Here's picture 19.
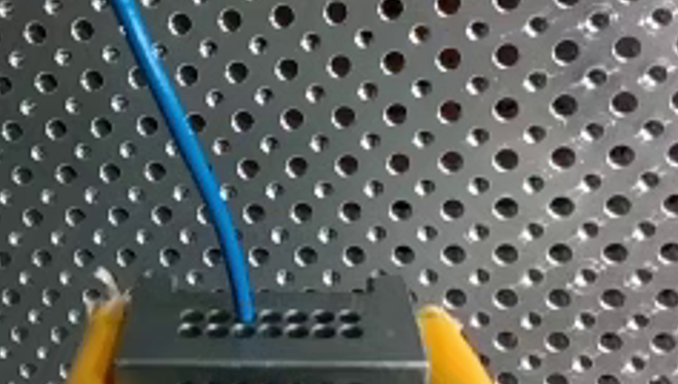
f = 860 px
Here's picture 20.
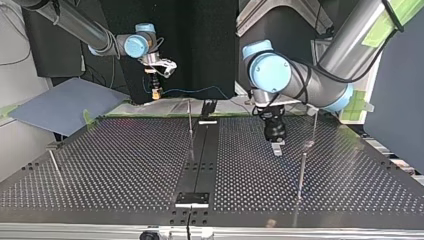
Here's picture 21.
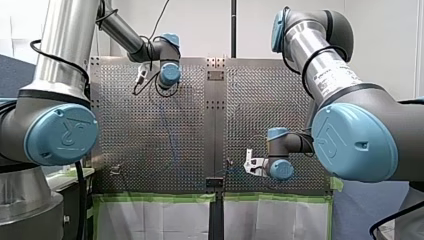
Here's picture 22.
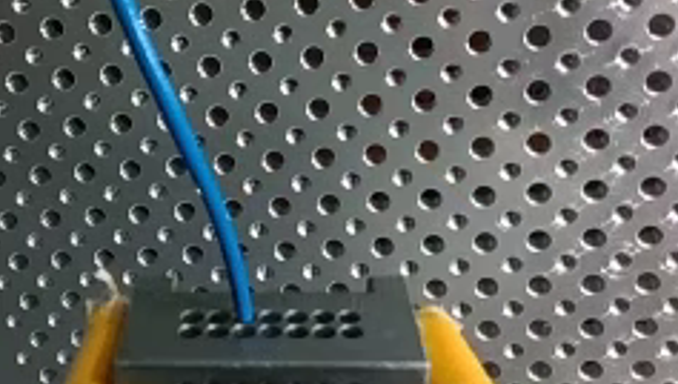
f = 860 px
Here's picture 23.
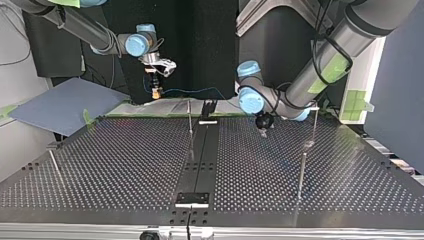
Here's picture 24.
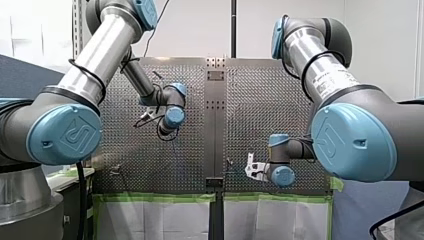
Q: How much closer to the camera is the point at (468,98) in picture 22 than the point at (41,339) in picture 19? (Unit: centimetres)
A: 6.6 centimetres
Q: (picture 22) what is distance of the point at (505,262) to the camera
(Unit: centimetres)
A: 35.3 centimetres
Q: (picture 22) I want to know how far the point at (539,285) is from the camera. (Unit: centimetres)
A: 35.7 centimetres
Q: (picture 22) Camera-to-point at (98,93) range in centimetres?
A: 33.5 centimetres
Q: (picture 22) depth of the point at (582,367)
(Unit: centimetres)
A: 37.0 centimetres
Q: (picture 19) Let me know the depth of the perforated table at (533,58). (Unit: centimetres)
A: 31.9 centimetres
